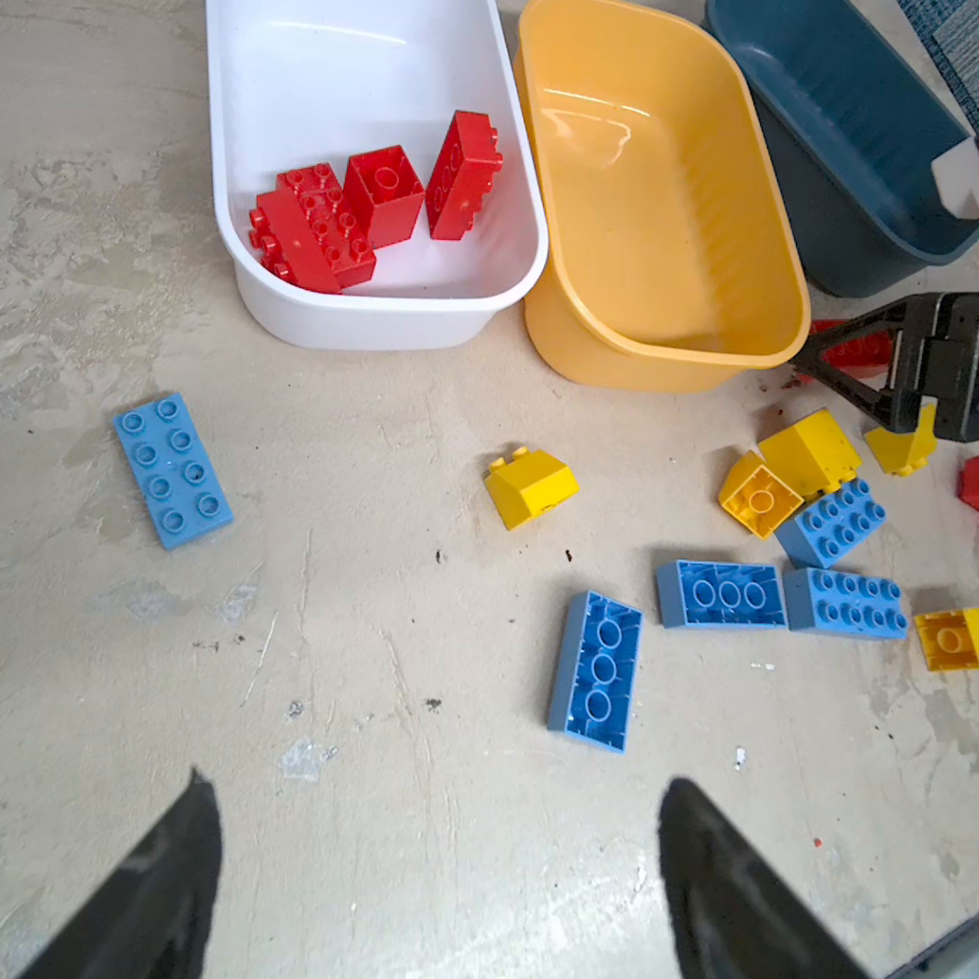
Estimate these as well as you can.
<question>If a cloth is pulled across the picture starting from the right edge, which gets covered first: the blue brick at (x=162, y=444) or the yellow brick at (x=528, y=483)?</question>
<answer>the yellow brick</answer>
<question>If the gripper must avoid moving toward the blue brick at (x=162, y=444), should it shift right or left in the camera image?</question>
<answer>right</answer>
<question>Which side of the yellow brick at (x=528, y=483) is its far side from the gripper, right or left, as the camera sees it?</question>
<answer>right</answer>
